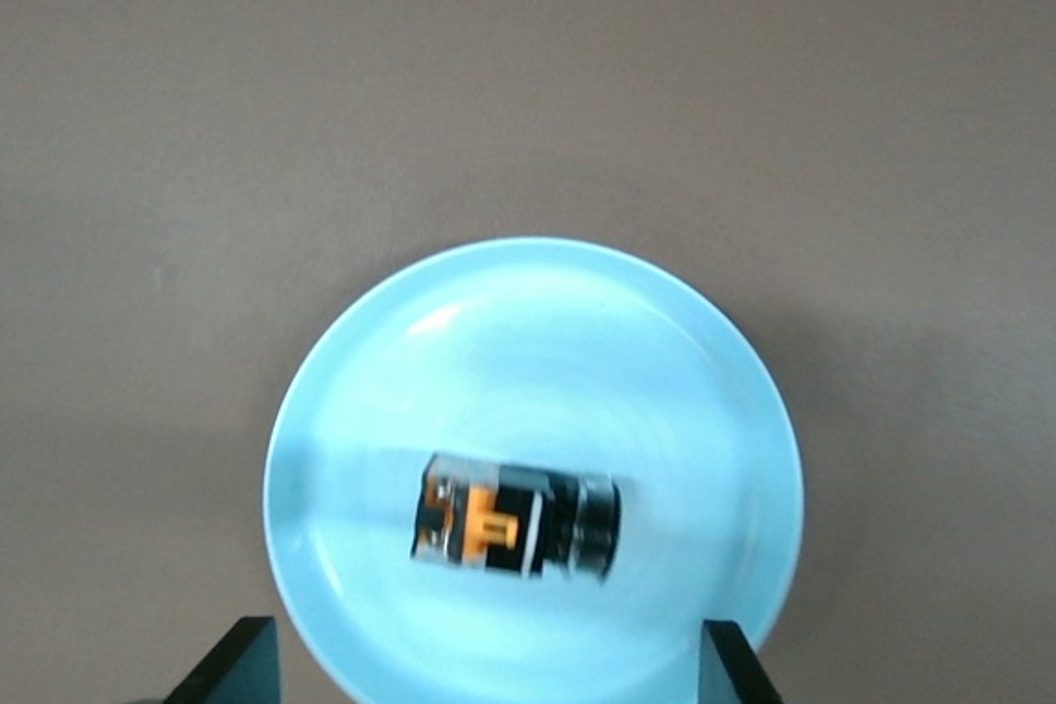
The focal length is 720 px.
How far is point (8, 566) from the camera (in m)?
0.27
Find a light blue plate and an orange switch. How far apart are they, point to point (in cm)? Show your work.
Light blue plate: pixel (547, 333), depth ≈ 25.2 cm
Orange switch: pixel (519, 520), depth ≈ 23.2 cm
Difference in the image plane ≈ 6.3 cm
Depth difference = 25.2 − 23.2 = 2.0 cm
Total distance = √(difference in the image plane² + depth difference²) = √(6.3² + 2.0²) = 6.6 cm
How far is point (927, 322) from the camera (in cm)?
25.8
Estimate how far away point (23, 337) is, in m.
0.26
